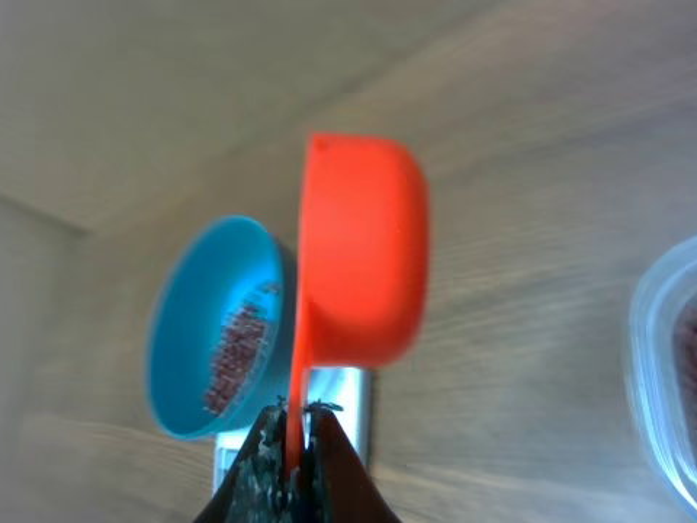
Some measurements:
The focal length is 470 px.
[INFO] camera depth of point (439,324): 33.8cm
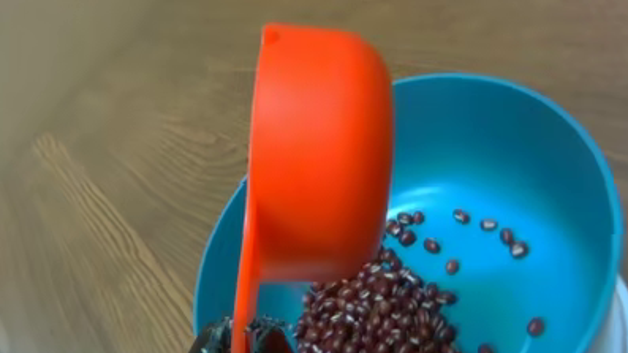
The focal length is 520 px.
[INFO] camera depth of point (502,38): 39.9cm
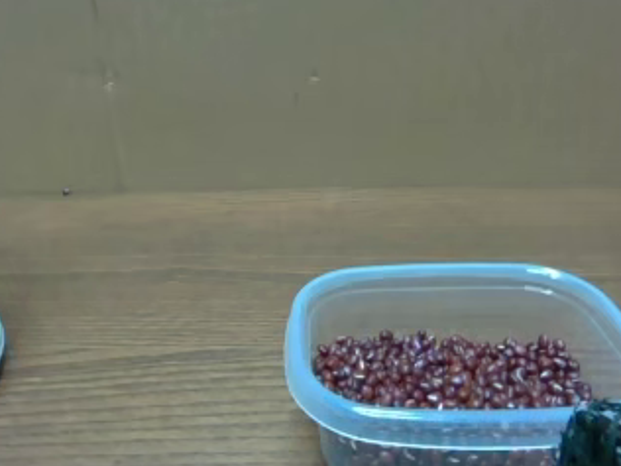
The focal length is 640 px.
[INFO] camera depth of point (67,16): 55.3cm
